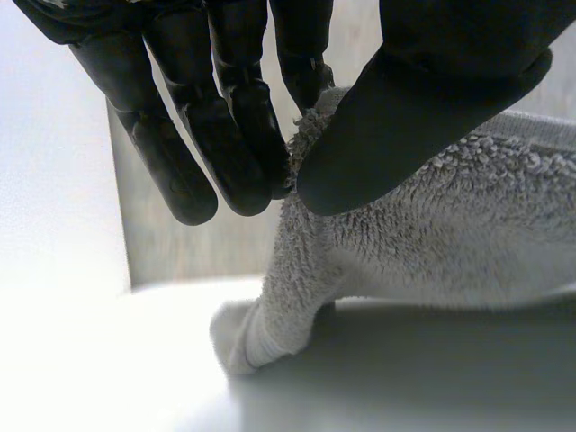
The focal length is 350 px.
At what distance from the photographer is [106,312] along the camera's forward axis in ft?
1.796

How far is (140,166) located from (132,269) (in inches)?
7.54

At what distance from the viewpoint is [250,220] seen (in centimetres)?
63.2

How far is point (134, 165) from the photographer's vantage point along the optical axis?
0.628 metres

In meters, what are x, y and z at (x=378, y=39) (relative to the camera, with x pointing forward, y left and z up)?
(0.589, -0.150, 0.302)

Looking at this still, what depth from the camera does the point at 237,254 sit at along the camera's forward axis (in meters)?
0.643

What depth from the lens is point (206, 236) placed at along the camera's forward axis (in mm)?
641

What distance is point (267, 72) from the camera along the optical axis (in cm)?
59.9

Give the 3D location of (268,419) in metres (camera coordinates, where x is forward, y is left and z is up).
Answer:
(0.284, 0.016, -0.162)

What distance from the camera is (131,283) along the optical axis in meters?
0.651

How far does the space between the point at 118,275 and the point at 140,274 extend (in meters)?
0.041

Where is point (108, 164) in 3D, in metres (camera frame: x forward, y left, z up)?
(0.622, 0.319, 0.097)

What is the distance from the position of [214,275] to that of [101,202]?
0.234 m

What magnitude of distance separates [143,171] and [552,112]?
0.713m

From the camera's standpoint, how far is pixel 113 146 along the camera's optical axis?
2.048 ft

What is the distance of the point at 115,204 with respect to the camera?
631mm

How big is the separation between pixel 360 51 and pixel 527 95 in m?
0.293

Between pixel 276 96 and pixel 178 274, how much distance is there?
1.194ft
